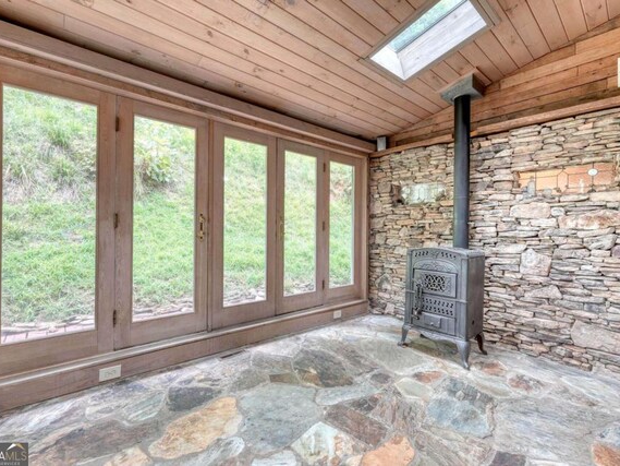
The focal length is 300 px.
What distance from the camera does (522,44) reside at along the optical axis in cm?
274

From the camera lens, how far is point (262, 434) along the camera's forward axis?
68.1 inches

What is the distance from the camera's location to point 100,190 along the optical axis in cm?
230

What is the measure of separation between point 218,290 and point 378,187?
2.65 m

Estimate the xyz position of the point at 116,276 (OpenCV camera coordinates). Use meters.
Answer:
(-1.56, 0.35, 2.37)

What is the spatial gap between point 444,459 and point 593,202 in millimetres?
2552

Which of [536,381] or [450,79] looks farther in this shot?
[450,79]

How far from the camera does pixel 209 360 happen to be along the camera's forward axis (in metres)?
2.71

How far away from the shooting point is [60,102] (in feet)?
7.11

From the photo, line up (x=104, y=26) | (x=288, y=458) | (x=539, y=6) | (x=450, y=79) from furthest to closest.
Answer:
(x=450, y=79) > (x=539, y=6) > (x=104, y=26) > (x=288, y=458)

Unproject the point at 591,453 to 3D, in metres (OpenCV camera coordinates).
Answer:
(1.53, 1.20, 1.63)

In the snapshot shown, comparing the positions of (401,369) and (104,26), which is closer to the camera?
(104,26)

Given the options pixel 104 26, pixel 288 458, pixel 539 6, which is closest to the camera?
pixel 288 458

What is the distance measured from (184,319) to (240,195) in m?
1.32

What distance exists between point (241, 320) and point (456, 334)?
2091 mm

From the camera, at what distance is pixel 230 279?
3.06 meters

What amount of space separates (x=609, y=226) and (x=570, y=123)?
0.98 m

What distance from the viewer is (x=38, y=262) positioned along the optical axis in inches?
82.4

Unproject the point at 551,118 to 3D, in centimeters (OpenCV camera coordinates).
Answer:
(227, -107, 281)

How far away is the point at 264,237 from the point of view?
330 centimetres

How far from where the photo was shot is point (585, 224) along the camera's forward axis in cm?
269

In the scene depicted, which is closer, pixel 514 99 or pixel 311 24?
pixel 311 24

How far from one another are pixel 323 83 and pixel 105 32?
1753mm
